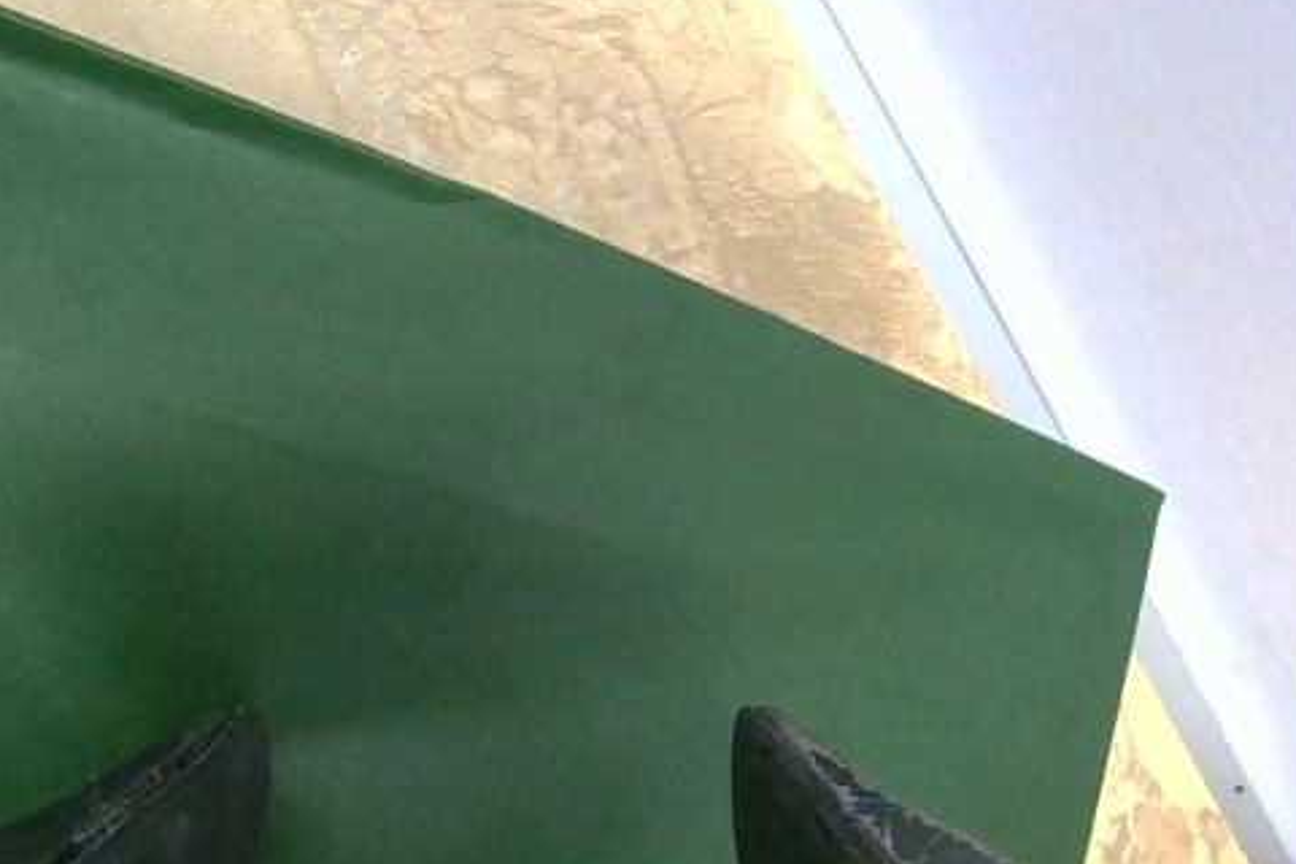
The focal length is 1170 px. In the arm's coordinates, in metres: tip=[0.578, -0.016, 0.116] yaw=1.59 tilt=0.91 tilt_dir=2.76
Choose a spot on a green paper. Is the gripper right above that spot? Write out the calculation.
Green paper: pixel (60, 417)
Where the gripper would land: (419, 695)
Error right in the picture ≈ -0.048 m
Error up in the picture ≈ 0.040 m
Picture right, in the arm's axes = (cos(yaw), sin(yaw)) = (cos(1.59), sin(1.59)) = (-0.019, 1.000)
Picture up, in the arm's axes = (-sin(yaw), cos(yaw)) = (-1.000, -0.019)
Move = error right × picture right + error up × picture up = -0.048 × (-0.019, 1.000) + 0.040 × (-1.000, -0.019) = (-0.039, -0.049) m
New position = tip + move = (0.578, -0.016) + (-0.039, -0.049) = (0.539, -0.065) m
Distance to move = √((-0.039)² + (-0.049)²) = 0.063 m
Lined up (within 0.02 m)? 0.063 ≥ 0.02, so no
